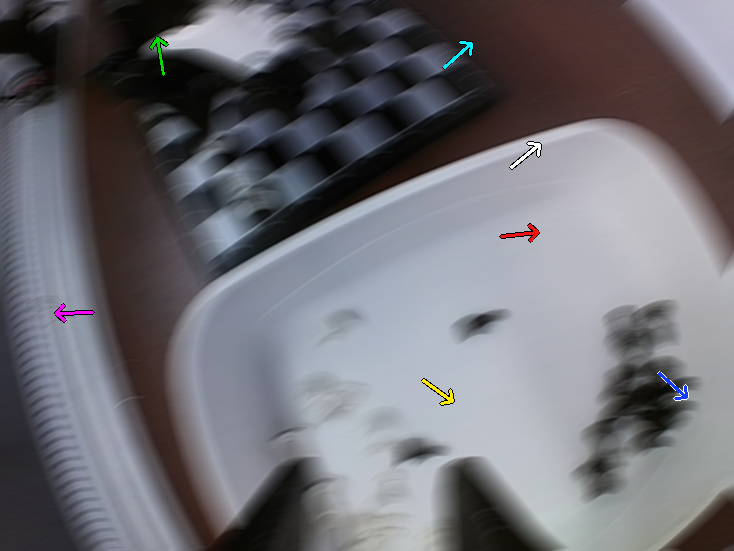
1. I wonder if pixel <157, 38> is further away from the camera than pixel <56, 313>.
no
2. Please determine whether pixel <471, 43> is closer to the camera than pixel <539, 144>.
no
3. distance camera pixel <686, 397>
23.0 centimetres
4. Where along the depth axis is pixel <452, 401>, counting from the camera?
26.0 centimetres
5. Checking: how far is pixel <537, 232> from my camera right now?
27.9 centimetres
